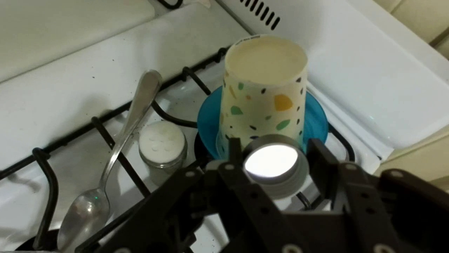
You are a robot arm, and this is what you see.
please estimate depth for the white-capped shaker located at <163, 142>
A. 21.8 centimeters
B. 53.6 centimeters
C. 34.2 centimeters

A.

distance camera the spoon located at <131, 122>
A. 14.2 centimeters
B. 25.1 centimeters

B.

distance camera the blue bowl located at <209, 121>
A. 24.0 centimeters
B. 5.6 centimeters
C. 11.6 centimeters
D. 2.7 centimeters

A.

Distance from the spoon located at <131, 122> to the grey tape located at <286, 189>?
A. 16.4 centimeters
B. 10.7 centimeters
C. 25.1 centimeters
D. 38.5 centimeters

A.

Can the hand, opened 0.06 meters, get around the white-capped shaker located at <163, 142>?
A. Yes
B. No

A.

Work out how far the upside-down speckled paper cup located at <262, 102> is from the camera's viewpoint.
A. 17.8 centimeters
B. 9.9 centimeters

A.

